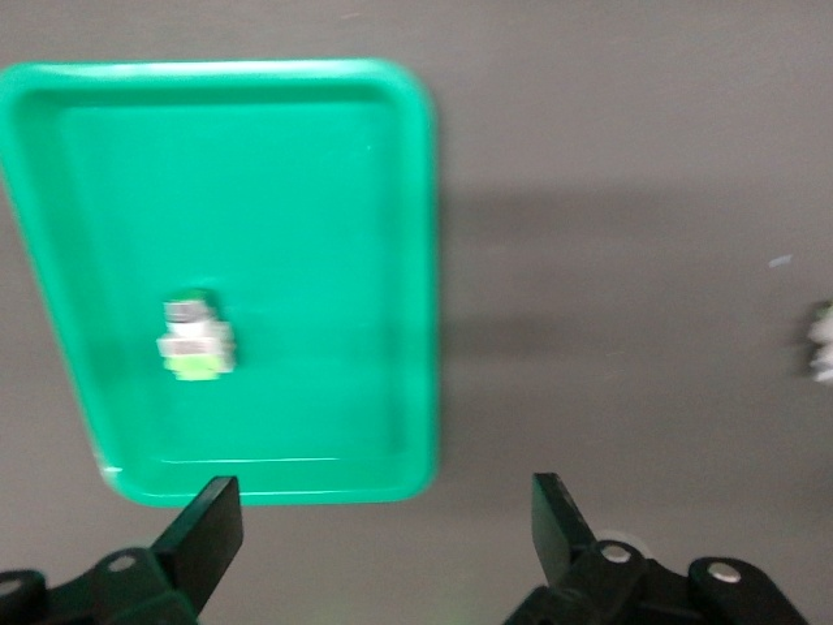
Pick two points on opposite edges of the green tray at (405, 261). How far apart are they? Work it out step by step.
True span ≈ 26.7 cm
Opposite edges: (39, 285), (436, 280)
Span in pixels = √((436 - 39)² + (285 - 280)²) = 397 px
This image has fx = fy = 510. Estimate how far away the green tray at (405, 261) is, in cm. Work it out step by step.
Depth = focal length × true span / span in pixels = 510 × 26.7 / 397 = 34.3 cm
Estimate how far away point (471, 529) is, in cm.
47.4
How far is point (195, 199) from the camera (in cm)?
34.4
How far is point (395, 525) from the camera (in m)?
0.469
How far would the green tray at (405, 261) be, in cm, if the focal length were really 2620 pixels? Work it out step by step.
Depth = focal length × true span / span in pixels = 2620 × 26.7 / 397 = 176.2 cm
